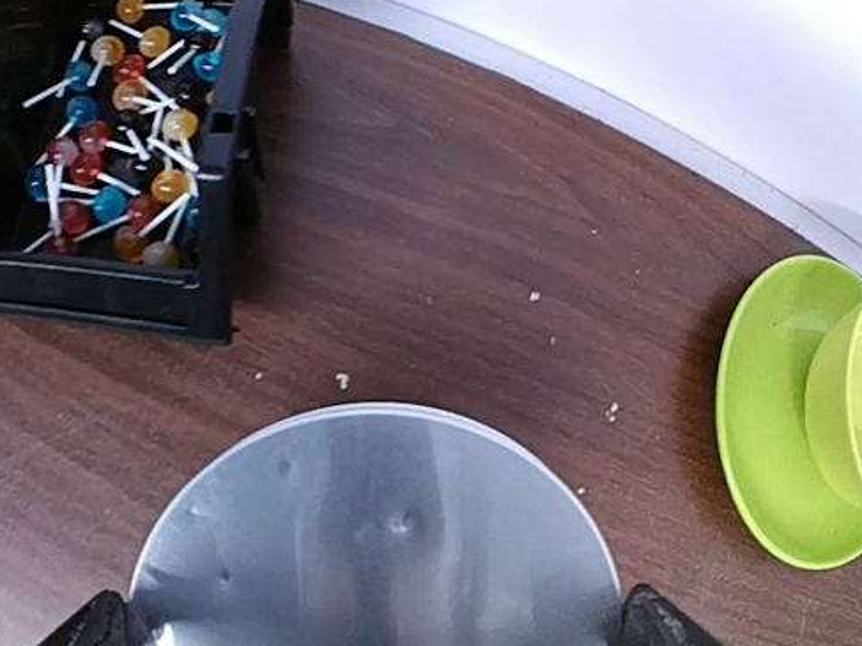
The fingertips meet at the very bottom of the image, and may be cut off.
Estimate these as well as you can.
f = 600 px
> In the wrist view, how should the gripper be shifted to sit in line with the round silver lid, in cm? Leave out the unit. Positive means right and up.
(0.0, 1.5)
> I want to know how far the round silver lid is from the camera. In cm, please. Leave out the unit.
8.7
